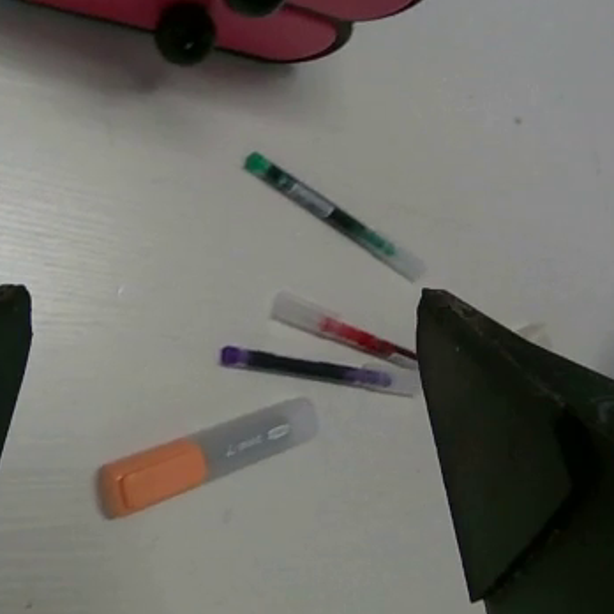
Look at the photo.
Q: Let me know whether the orange marker at pixel column 145, row 479 exceeds 4cm in width. Return a boolean.
A: false
Q: Which is nearer to us in this shot, the orange marker at pixel column 145, row 479 or the green pen at pixel column 260, row 166?
A: the orange marker
Q: How far are the orange marker at pixel column 145, row 479 and the green pen at pixel column 260, row 166 from each other in cm?
A: 17.2cm
